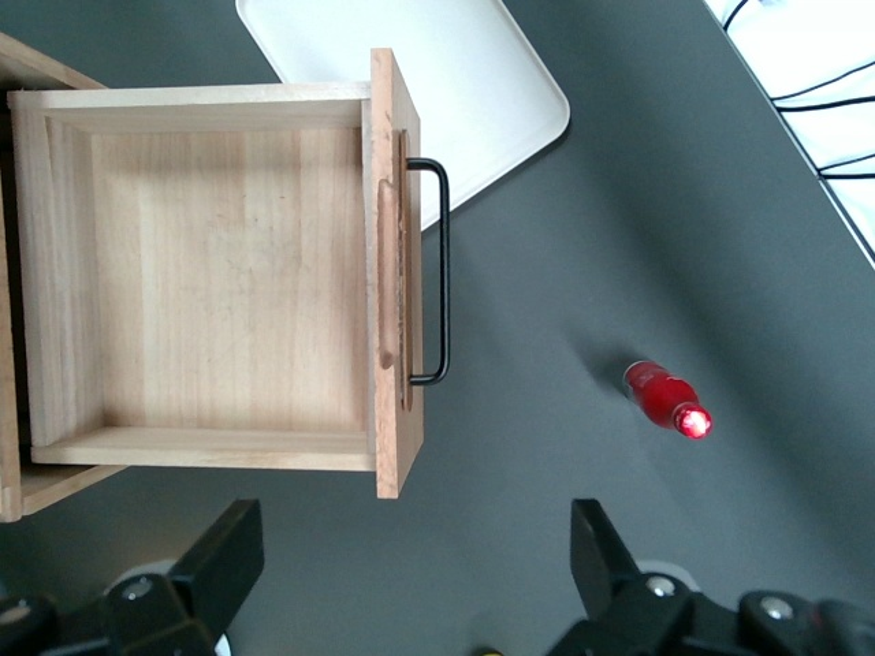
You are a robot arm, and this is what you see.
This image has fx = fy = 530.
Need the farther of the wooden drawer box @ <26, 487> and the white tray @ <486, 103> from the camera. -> The white tray.
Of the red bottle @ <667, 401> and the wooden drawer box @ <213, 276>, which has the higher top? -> The wooden drawer box.
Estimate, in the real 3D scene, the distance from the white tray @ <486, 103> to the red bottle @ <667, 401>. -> Around 39.9 centimeters.
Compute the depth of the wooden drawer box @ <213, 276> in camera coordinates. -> Around 46.8 centimeters.
